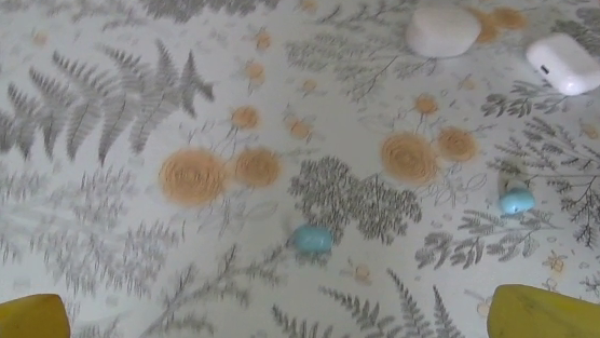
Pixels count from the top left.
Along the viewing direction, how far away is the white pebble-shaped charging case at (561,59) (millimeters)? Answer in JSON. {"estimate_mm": 338}
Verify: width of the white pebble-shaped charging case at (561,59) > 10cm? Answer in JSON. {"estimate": false}
